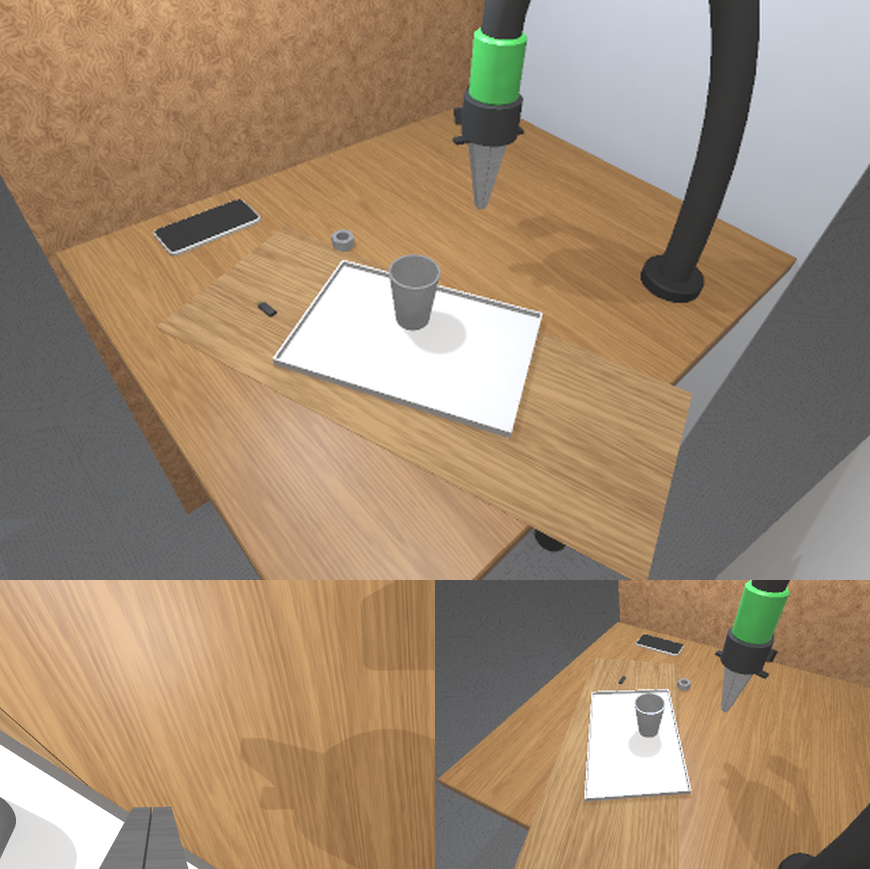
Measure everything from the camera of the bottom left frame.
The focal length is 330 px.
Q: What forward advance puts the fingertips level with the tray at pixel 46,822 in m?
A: Estimated 0.104 metres.
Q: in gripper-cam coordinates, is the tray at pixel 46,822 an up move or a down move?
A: Down, as the camera sees it.
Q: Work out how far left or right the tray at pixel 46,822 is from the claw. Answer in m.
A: Just about 0.089 metres left.
